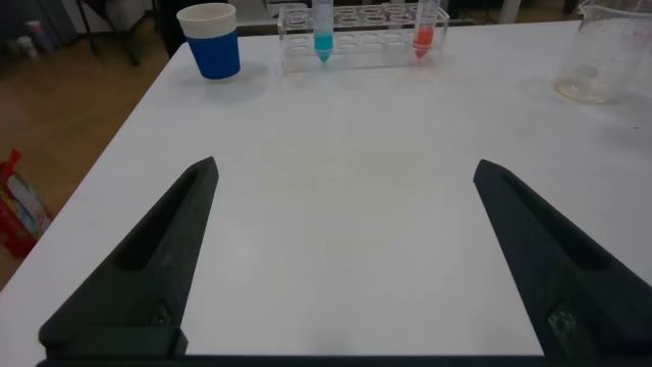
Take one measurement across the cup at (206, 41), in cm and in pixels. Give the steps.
Physical span: about 6.3 cm
Edge pixels: (189, 43), (237, 39)
Span in pixels = sqrt((237 - 189)^2 + (43 - 39)^2) = 48 px
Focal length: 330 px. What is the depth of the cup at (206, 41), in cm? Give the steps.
Distance from the camera = focal length * physical span / span in pixels = 330 * 6.3 / 48 = 43.3 cm
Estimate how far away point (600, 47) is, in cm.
37.0
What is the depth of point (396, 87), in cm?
45.8
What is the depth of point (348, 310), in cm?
23.2
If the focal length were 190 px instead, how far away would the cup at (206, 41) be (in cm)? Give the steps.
Distance from the camera = focal length * physical span / span in pixels = 190 * 6.3 / 48 = 24.9 cm
